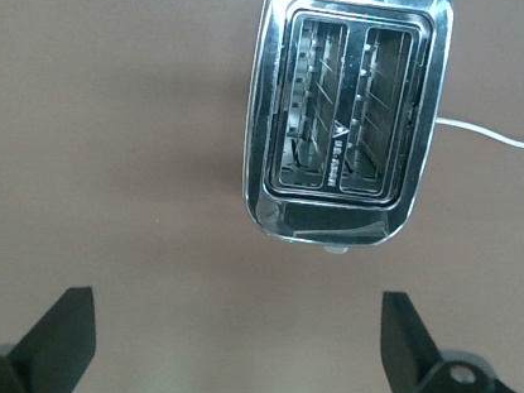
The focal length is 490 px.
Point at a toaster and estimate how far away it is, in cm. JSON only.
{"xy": [351, 111], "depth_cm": 40.4}
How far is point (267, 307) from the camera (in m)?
0.647
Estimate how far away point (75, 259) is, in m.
0.624
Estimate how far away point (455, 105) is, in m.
0.586
